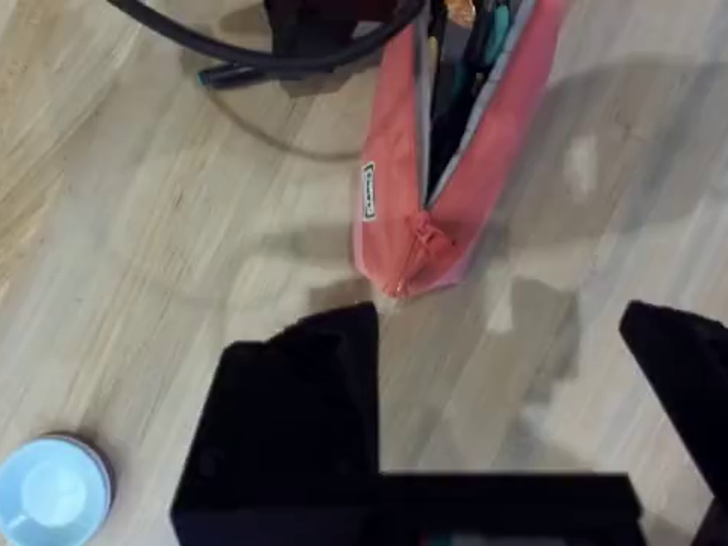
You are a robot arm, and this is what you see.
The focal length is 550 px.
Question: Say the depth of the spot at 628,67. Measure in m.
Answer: Around 0.393m.

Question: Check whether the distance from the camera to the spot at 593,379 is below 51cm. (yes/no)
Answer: Yes.

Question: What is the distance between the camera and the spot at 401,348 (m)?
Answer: Around 0.393m.

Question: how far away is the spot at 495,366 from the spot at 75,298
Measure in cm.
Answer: Around 30.6cm.

